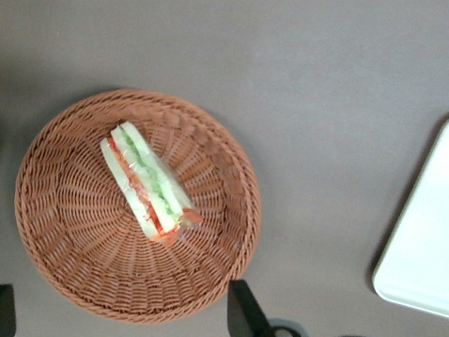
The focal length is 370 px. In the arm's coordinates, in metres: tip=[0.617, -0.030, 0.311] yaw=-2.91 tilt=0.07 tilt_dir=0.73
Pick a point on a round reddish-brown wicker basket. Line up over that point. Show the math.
Round reddish-brown wicker basket: pixel (85, 240)
Going straight down, the gripper lands at: (175, 160)
Gap right in the image ≈ -0.123 m
Gap up in the image ≈ -0.112 m
Image right, in the arm's axes = (cos(yaw), sin(yaw)) = (cos(-2.91), sin(-2.91)) = (-0.973, -0.230)
Image up, in the arm's axes = (-sin(yaw), cos(yaw)) = (0.230, -0.973)
Move = gap right × image right + gap up × image up = -0.123 × (-0.973, -0.230) + (-0.112) × (0.230, -0.973) = (0.094, 0.137) m
Goal = tip + move = (0.617, -0.030) + (0.094, 0.137) = (0.711, 0.107) m
Distance to move = √(0.094² + 0.137²) = 0.166 m
Lined up before the move (within 0.02 m)? 0.166 ≥ 0.02, so no
